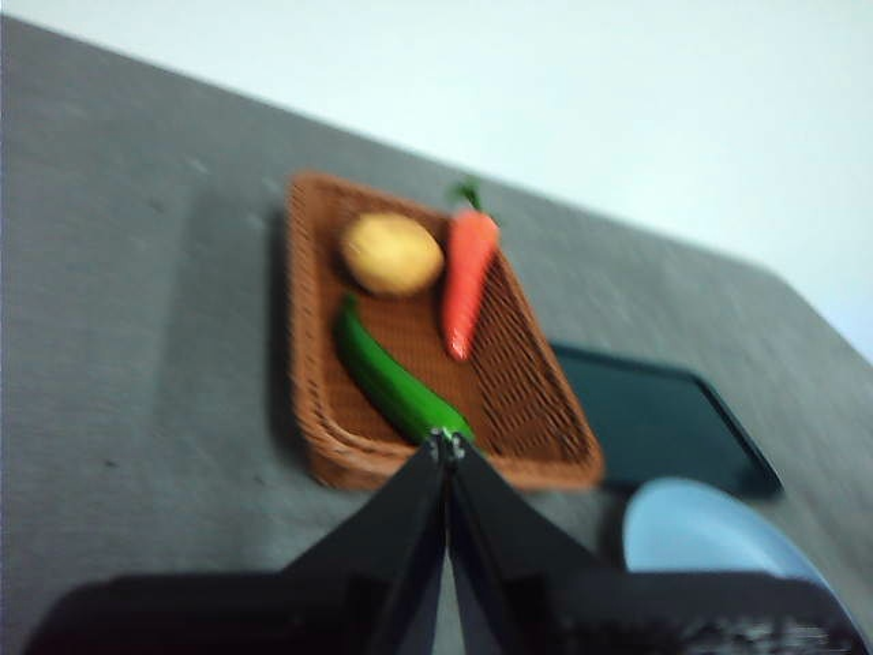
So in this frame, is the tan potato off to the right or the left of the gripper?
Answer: left
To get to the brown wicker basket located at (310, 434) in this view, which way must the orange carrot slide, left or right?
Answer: left
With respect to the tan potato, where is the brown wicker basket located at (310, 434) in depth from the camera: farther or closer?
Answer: closer
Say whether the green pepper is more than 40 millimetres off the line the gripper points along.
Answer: yes
